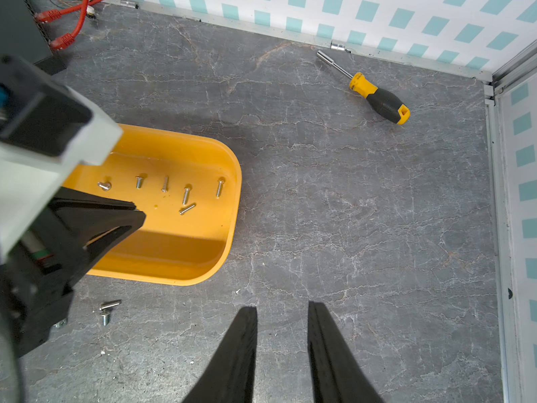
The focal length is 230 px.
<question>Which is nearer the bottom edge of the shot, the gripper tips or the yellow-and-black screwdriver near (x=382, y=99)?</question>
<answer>the gripper tips</answer>
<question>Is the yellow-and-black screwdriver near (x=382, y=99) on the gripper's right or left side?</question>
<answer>right</answer>
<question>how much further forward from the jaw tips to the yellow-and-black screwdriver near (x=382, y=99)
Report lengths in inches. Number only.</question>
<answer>13.1</answer>
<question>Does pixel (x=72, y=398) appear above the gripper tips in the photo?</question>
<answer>no</answer>
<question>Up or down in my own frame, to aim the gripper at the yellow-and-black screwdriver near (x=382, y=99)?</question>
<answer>up</answer>
